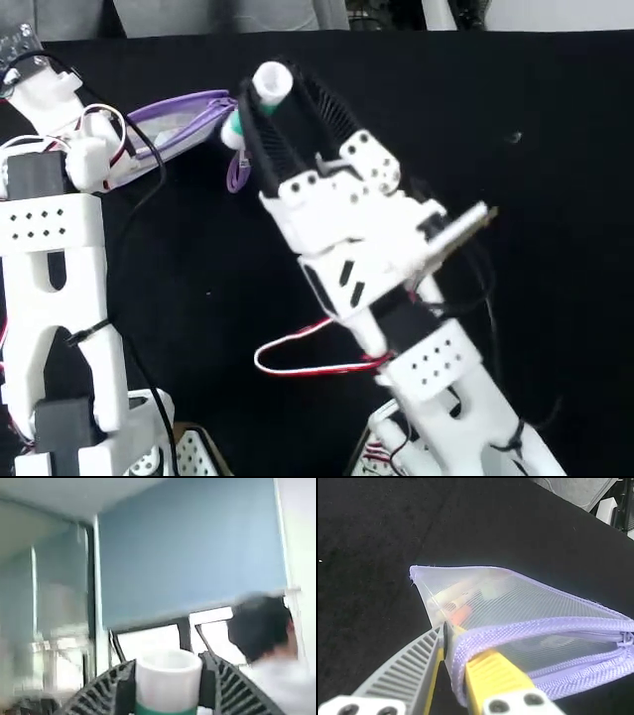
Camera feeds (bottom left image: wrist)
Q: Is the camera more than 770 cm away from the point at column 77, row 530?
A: no
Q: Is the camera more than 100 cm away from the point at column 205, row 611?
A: yes
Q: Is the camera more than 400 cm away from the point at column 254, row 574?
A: no
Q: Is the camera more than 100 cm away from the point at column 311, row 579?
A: yes
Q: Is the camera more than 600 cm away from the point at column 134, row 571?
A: no
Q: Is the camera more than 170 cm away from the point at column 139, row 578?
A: yes
